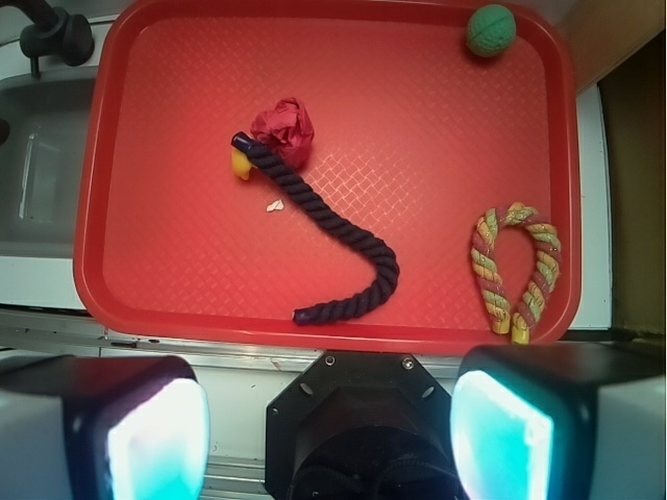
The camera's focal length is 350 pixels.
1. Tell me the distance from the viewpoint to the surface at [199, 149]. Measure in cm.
28.8
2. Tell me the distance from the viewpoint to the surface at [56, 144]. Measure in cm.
30.5
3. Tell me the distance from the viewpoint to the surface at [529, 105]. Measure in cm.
29.1
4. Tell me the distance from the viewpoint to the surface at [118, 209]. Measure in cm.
28.4
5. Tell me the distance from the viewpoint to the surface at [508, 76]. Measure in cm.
29.2
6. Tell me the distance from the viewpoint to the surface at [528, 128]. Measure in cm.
28.9
